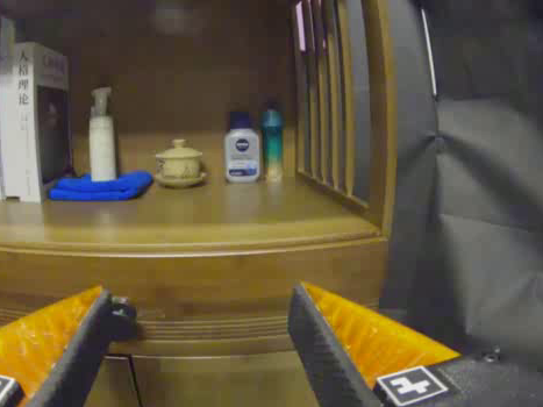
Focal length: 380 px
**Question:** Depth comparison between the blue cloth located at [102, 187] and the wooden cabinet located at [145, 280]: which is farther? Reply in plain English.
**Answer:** The blue cloth lies farther out.

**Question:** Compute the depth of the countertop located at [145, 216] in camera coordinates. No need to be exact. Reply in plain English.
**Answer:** Maybe 46 cm.

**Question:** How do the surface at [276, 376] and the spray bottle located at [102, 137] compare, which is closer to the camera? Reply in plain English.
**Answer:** Going with the surface at [276, 376].

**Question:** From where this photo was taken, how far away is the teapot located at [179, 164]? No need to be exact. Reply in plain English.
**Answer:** Roughly 62 cm from the viewpoint.

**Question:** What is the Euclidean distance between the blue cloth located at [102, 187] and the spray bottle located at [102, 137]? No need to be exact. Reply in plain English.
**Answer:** My estimate is 13 cm.

